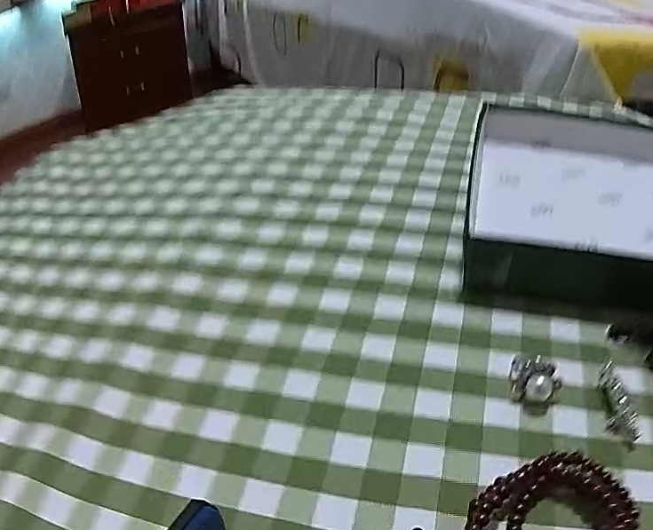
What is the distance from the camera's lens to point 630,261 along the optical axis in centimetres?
23.4

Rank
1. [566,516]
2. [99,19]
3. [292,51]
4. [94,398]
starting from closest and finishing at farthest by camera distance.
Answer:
[566,516], [94,398], [292,51], [99,19]

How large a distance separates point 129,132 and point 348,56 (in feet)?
1.987

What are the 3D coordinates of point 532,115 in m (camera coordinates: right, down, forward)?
(0.159, -0.125, 0.410)

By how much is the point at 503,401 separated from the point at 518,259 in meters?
0.075

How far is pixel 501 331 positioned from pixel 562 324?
32mm

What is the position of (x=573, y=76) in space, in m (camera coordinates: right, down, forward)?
(0.265, -0.224, 0.553)

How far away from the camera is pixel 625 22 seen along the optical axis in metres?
0.652

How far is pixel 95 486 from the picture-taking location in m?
0.201

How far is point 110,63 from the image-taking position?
6.207ft

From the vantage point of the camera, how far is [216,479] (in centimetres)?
19.9

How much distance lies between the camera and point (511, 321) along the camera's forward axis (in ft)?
0.835

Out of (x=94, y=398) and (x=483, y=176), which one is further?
(x=483, y=176)

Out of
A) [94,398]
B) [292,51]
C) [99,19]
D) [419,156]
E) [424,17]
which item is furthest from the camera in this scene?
[99,19]

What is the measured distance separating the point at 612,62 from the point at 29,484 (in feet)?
2.170

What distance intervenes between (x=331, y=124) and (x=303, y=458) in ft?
1.122

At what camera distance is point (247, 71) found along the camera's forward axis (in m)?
1.698

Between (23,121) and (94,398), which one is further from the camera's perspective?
(23,121)

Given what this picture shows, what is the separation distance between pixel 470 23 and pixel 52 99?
83.33 inches

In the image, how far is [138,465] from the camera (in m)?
0.207

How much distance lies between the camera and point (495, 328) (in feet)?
0.826

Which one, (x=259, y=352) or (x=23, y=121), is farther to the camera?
(x=23, y=121)

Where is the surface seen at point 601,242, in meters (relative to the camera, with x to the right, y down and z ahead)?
(0.165, -0.017, 0.303)
